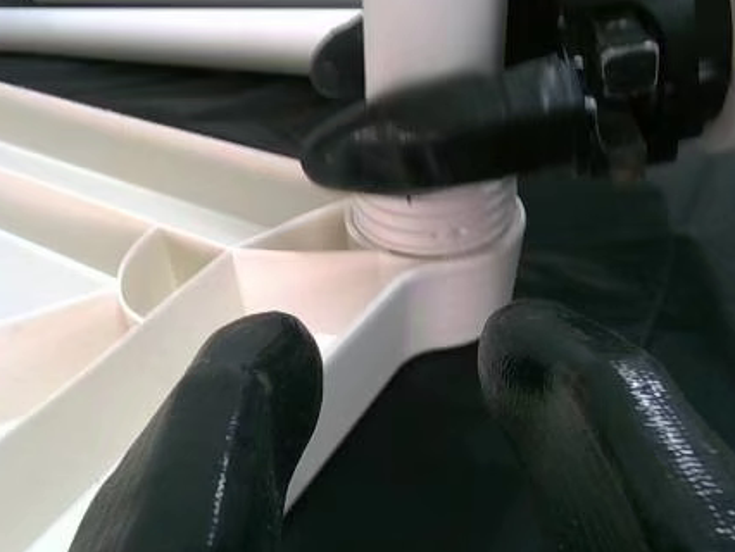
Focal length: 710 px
From the camera, how far is the leg located at [432, 52], in cm? Tell me briefly. Depth: 17.7cm.
From the camera, how far is the corner socket located at [464, 295], in cm? Tell me briefly. Depth: 20.8cm.
From the camera, how far is the point at [168, 232], in cm? Tell me briefly. Depth: 21.5cm.
From the camera, how far is the point at [661, 75], in cm? Tell me briefly. Depth: 15.7cm.
From the camera, how far is the point at [366, 457], in cm? Tell me briefly. Depth: 19.1cm.
From the camera, how far is the point at [37, 435], in cm? Tell me briefly. Depth: 15.3cm.
